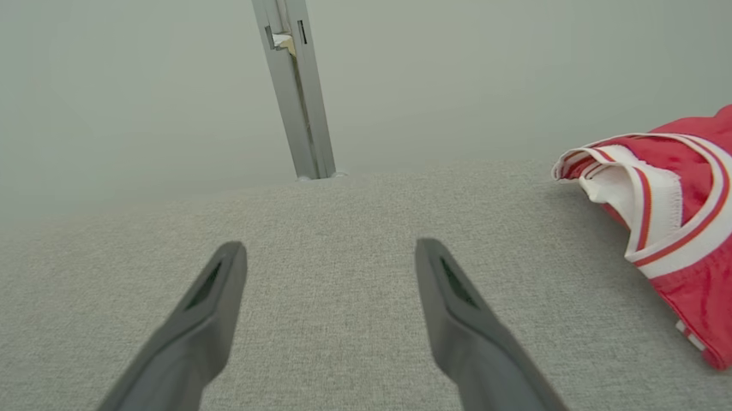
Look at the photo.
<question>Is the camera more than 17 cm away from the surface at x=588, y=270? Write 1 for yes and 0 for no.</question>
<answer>1</answer>
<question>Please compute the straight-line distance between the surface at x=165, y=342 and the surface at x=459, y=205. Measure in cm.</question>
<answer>That's roughly 31.2 cm.</answer>
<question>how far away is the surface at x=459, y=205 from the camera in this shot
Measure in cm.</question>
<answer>That's 36.3 cm.</answer>
